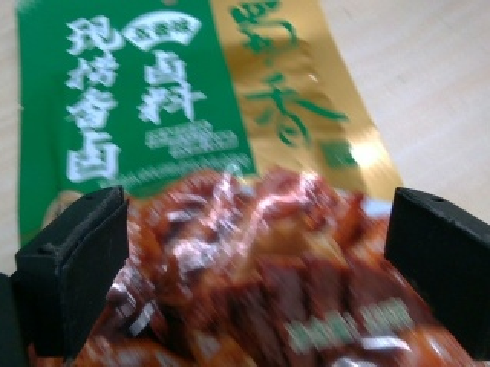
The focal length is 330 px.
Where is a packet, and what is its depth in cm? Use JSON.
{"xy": [175, 87], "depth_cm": 15.9}
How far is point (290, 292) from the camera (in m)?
0.113
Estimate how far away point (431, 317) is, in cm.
11.1
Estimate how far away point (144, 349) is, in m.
0.115
